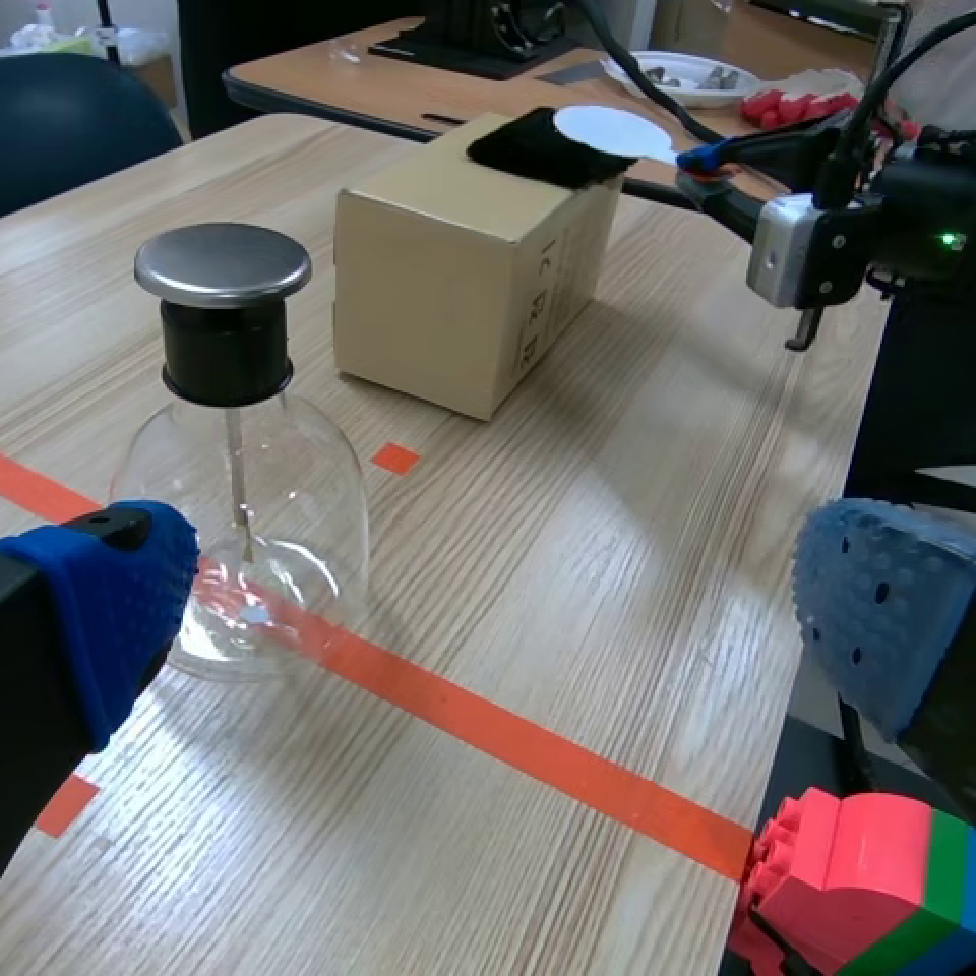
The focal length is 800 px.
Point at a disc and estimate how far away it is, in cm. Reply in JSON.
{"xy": [615, 127], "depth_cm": 44.9}
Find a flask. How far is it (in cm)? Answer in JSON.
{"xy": [255, 537], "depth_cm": 26.4}
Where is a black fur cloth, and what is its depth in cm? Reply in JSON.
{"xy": [539, 149], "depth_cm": 42.4}
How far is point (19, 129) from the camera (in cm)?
62.5
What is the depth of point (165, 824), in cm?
26.0
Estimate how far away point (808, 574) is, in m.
0.105
